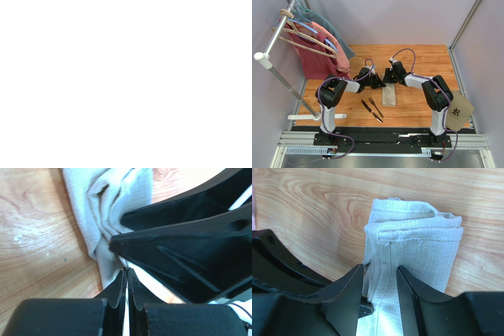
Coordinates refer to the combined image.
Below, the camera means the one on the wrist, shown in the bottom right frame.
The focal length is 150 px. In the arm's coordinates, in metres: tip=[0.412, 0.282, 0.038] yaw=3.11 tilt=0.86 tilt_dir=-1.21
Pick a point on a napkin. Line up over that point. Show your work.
Napkin: pixel (415, 245)
Going straight down, the gripper lands at: (379, 268)
Error right in the picture ≈ 0.034 m
Error up in the picture ≈ 0.024 m
Picture right, in the arm's axes = (cos(yaw), sin(yaw)) = (cos(3.11), sin(3.11)) = (-1.000, 0.032)
Picture up, in the arm's axes = (-sin(yaw), cos(yaw)) = (-0.032, -1.000)
Move = error right × picture right + error up × picture up = 0.034 × (-1.000, 0.032) + 0.024 × (-0.032, -1.000) = (-0.035, -0.023) m
New position = tip + move = (0.412, 0.282) + (-0.035, -0.023) = (0.377, 0.259) m
Distance to move = √((-0.035)² + (-0.023)²) = 0.042 m
Already lined up (within 0.02 m)? 0.042 ≥ 0.02, so no
